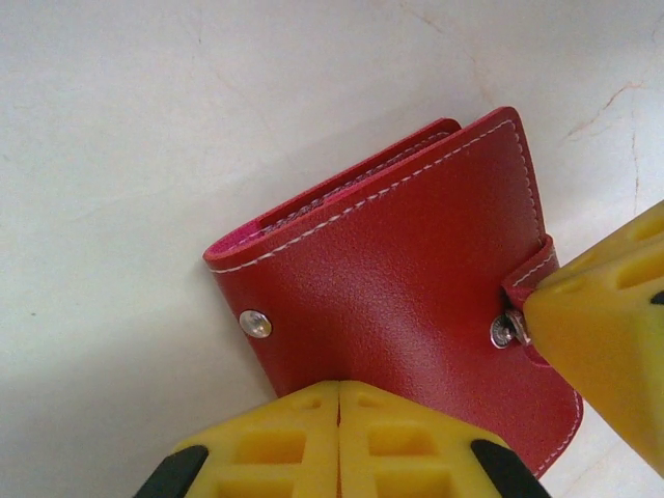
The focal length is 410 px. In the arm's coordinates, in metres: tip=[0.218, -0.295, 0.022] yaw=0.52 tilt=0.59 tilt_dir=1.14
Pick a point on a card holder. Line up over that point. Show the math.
Card holder: pixel (404, 271)
Going straight down, the gripper lands at: (323, 386)
Gap right in the image ≈ 0.013 m
Gap up in the image ≈ 0.031 m
Image right, in the arm's axes = (cos(yaw), sin(yaw)) = (cos(0.52), sin(0.52)) = (0.868, 0.497)
Image up, in the arm's axes = (-sin(yaw), cos(yaw)) = (-0.497, 0.868)
Move = gap right × image right + gap up × image up = 0.013 × (0.868, 0.497) + 0.031 × (-0.497, 0.868) = (-0.004, 0.033) m
New position = tip + move = (0.218, -0.295) + (-0.004, 0.033) = (0.214, -0.262) m
Distance to move = √((-0.004)² + 0.033²) = 0.033 m
Lined up before moving (within 0.02 m)? 0.033 ≥ 0.02, so no
